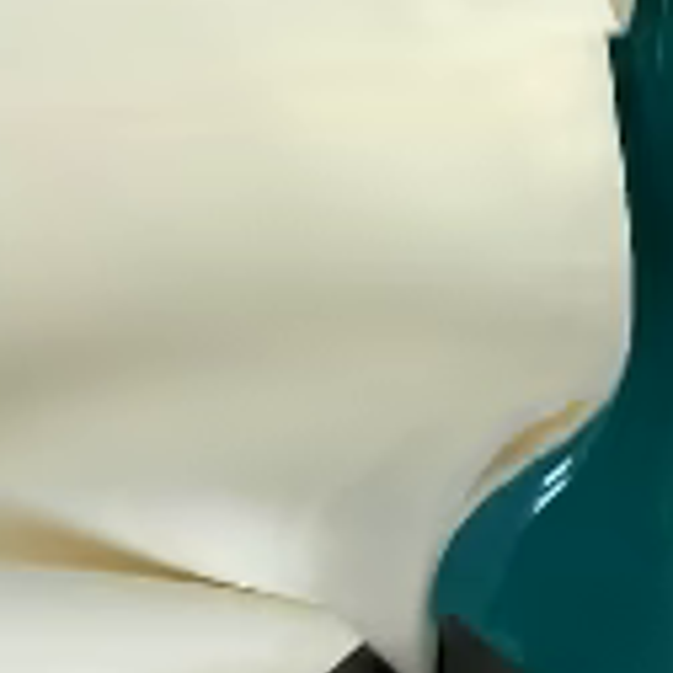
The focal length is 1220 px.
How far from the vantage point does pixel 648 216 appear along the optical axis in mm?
266

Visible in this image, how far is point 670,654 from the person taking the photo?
0.978 ft

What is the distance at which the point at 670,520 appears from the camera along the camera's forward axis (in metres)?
0.286

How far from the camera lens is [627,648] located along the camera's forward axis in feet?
0.978

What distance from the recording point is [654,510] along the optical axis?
28.5 centimetres

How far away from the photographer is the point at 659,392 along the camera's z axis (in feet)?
0.909

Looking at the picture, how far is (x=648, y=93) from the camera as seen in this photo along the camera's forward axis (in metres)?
0.259

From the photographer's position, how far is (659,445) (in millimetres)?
281
